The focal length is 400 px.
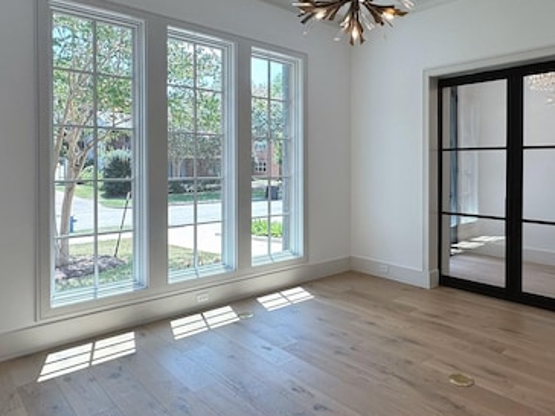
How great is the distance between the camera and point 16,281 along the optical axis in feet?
10.8

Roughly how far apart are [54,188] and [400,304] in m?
3.42

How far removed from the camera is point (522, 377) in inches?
109

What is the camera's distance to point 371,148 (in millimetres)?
5225

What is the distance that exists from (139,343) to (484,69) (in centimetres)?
427

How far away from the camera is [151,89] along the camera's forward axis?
374 cm

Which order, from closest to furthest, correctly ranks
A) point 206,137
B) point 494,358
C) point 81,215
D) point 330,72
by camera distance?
point 494,358 → point 81,215 → point 206,137 → point 330,72

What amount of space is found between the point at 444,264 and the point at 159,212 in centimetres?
332

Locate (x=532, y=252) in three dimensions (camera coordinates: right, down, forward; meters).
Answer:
(2.65, 0.44, 4.01)

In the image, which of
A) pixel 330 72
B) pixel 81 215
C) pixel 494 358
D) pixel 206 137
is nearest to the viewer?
pixel 494 358

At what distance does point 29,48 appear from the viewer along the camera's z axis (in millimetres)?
3162

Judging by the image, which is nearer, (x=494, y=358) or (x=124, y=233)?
(x=494, y=358)

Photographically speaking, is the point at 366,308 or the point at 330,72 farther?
the point at 330,72

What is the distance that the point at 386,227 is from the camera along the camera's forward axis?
5147 millimetres

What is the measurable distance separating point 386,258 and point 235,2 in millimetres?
3555

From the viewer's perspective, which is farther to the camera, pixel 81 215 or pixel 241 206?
pixel 241 206

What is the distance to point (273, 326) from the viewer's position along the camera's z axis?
3.80 meters

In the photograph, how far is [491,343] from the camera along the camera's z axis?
3301mm

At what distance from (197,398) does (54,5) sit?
10.4ft

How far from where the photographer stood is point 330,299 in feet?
14.7

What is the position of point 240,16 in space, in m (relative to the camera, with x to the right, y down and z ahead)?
(-0.39, -2.10, 4.24)

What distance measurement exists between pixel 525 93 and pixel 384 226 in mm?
2236

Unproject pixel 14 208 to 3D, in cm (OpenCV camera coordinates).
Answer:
(-194, -3, 323)
